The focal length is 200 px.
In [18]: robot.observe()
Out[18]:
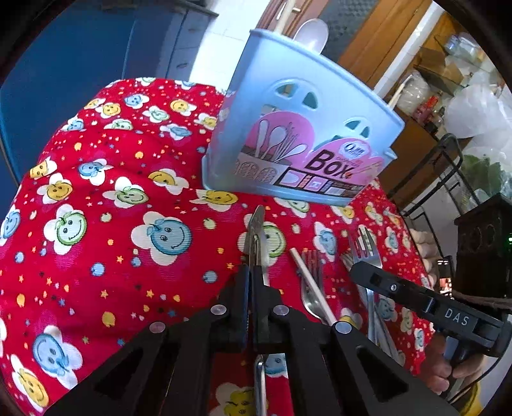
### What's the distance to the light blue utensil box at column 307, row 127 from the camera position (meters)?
~0.126 m

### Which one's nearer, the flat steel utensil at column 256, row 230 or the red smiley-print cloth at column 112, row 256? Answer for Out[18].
the red smiley-print cloth

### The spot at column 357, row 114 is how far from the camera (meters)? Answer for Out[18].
~0.118 m

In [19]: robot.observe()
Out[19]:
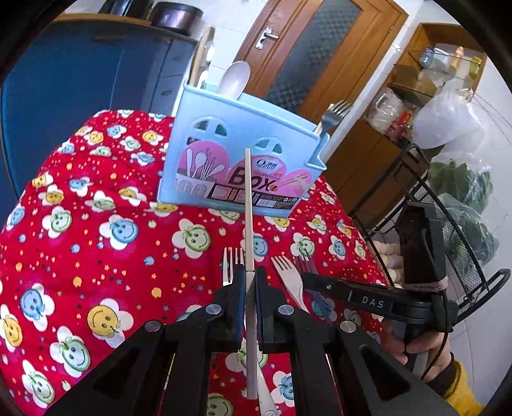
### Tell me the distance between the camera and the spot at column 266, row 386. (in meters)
~0.124 m

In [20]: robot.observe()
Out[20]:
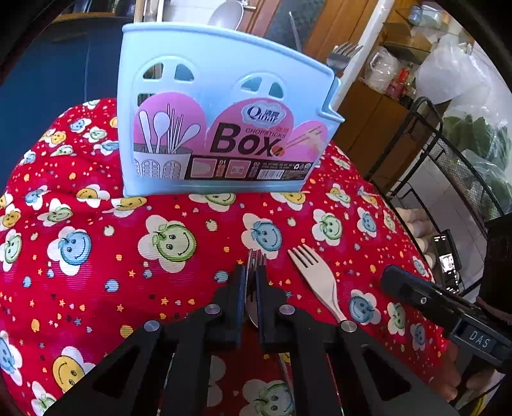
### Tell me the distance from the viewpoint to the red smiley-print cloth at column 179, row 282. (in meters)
~0.114 m

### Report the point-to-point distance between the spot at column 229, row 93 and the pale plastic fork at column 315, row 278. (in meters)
~0.144 m

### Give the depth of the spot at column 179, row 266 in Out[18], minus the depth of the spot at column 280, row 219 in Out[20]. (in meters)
-0.058 m

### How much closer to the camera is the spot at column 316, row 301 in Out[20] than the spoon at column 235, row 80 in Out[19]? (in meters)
0.037 m

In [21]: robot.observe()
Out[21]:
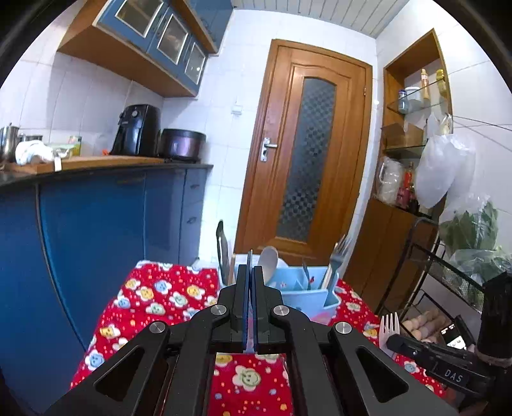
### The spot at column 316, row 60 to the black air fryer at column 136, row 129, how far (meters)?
~1.397 m

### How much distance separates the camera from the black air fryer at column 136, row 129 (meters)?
~0.763 m

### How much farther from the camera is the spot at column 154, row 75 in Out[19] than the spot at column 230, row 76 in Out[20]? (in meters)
0.600 m

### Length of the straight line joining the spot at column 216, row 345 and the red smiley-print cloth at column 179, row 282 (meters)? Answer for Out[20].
~0.060 m

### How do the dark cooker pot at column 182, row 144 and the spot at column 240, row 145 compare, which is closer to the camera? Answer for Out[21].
the dark cooker pot at column 182, row 144

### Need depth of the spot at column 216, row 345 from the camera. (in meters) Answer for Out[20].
~0.064 m

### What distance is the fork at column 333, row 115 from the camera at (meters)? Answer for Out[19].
~0.233 m

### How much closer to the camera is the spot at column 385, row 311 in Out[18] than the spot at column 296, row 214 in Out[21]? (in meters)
1.304 m

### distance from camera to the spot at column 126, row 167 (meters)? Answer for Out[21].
~0.538 m

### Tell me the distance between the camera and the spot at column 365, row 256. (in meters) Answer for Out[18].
~0.203 m

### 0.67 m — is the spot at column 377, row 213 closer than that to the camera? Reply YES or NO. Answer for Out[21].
NO

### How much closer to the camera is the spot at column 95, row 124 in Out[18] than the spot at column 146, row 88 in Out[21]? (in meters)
0.868 m

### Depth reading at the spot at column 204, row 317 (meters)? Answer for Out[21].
~0.073 m

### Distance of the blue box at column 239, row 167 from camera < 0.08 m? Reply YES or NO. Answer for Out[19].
NO

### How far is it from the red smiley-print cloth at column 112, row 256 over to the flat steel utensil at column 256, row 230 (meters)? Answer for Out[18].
~0.102 m

